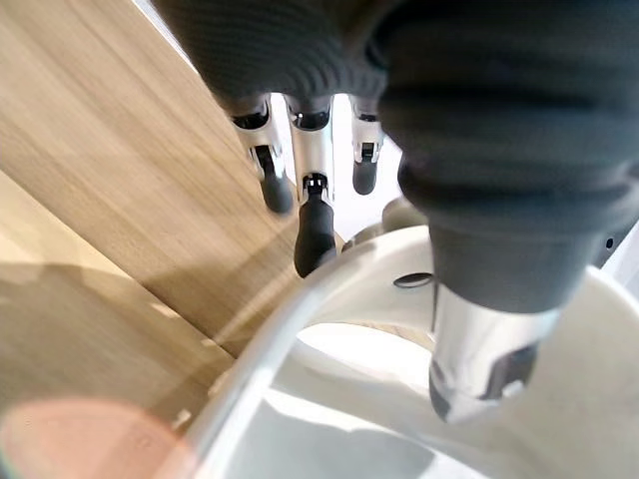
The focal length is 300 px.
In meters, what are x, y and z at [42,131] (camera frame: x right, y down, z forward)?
(-0.090, -0.036, 0.093)

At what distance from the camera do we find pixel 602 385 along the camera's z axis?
12.9cm

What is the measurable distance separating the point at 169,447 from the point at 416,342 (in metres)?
0.117

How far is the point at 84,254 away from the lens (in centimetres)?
9.9

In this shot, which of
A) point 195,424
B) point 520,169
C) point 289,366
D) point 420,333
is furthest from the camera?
point 420,333

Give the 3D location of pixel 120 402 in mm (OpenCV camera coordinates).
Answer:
(-69, 52, 99)

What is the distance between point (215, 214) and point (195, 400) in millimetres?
68

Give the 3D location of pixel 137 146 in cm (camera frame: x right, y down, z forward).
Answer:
(-6.6, -3.5, 10.3)

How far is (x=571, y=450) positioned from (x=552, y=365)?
0.116 feet

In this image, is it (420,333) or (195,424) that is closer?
(195,424)

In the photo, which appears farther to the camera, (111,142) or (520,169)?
(111,142)

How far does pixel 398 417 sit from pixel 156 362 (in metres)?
0.099

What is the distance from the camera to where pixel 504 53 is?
3.7 cm

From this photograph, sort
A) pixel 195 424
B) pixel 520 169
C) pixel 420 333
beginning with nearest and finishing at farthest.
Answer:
pixel 520 169 → pixel 195 424 → pixel 420 333

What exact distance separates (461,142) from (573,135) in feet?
0.043

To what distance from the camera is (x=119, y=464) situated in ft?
0.315

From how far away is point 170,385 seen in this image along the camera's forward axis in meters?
0.105

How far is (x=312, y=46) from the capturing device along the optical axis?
0.174 ft

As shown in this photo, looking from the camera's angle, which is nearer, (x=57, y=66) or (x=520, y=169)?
(x=520, y=169)

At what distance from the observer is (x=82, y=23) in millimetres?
95

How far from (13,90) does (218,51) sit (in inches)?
3.15

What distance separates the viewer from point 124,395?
10.0 cm

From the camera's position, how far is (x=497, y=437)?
12.8cm
